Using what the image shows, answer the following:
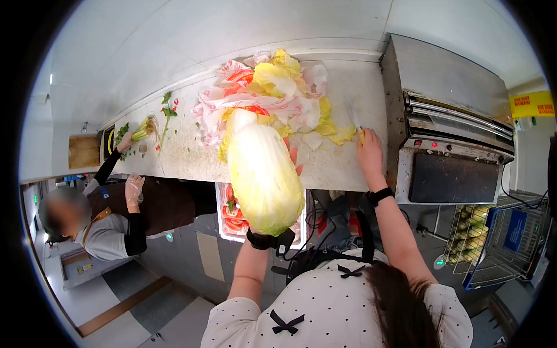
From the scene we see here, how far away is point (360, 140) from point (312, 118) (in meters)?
0.148

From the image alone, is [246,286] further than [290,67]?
No

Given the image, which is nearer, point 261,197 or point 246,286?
point 261,197

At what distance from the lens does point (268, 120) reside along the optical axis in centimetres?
51.6

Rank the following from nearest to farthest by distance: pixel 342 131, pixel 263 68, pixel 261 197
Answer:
1. pixel 261 197
2. pixel 263 68
3. pixel 342 131

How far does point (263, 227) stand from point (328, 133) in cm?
36.2

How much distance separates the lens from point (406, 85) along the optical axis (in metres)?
0.300

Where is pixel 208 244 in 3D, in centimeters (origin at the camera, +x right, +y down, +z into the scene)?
(-91.6, 72.9, 171.9)

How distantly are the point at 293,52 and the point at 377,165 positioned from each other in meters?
0.423

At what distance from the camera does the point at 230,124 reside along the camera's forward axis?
48.1cm

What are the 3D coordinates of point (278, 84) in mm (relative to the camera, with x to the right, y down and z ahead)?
(-37, -263, 452)

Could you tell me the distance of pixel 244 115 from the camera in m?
0.479

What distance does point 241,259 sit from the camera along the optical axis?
356mm

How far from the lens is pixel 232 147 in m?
0.254

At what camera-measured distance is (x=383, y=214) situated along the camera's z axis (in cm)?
35.5

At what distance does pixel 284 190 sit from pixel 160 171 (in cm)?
79.4

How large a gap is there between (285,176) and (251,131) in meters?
0.085

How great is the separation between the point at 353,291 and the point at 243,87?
530 mm

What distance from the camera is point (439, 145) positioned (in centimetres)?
33.7

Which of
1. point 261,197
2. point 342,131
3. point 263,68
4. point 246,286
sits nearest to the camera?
point 261,197

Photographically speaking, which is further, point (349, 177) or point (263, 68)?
point (349, 177)

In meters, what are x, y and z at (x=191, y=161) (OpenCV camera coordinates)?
(-0.414, -0.069, 0.653)

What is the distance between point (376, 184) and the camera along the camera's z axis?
1.275 ft
